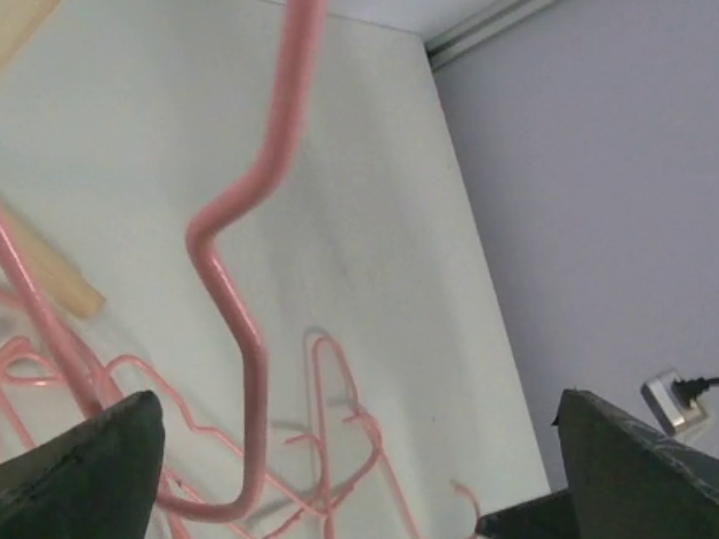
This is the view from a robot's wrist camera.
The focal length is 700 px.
**Question:** Which has the larger depth value, the spot at pixel x=459, y=275 or the spot at pixel x=263, y=402?
**Answer:** The spot at pixel x=459, y=275

**Question:** If I'm looking through this camera, how far away is the spot at pixel x=421, y=136? (Unit: mm) No need to be exact.
**Answer:** 789 mm

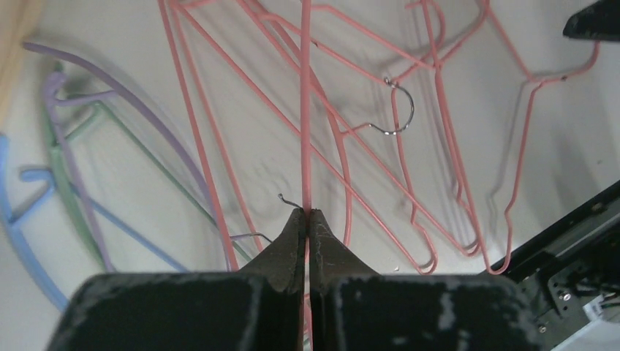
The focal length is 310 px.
**Question:** Which has the larger depth value, the spot at pixel x=599, y=224 or the spot at pixel x=455, y=35?
**Answer:** The spot at pixel x=599, y=224

**Question:** If I'm looking through this camera, how far away is the spot at pixel x=583, y=90? (Unit: mm) No need to be exact.
**Answer:** 379 mm

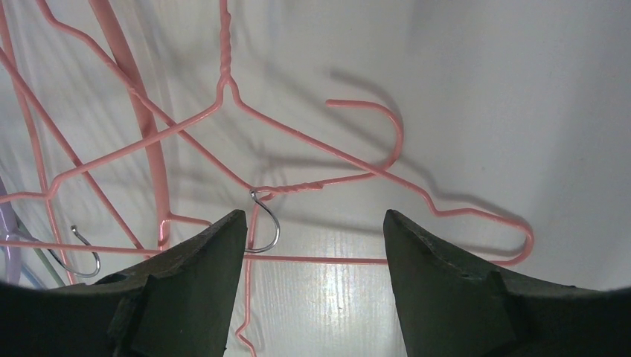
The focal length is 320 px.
**Question:** Which has the larger depth value, the spot at pixel x=392, y=155 or the spot at pixel x=323, y=258?
**Answer:** The spot at pixel x=323, y=258

**Question:** If I'm looking through this camera, how far away is the spot at pixel x=503, y=264? (Unit: mm) No need to be exact.
**Answer:** 230 mm

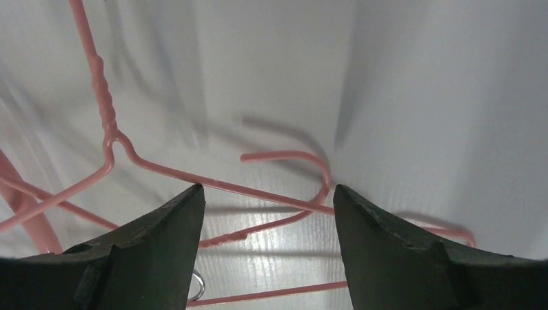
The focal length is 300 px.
**Question:** Which has the larger depth value, the spot at pixel x=413, y=6 or the spot at pixel x=227, y=125?
**Answer:** The spot at pixel x=227, y=125

**Question:** If I'm looking through this camera, how far away is the spot at pixel x=20, y=34? (Unit: mm) No need to be exact.
**Answer:** 123 mm

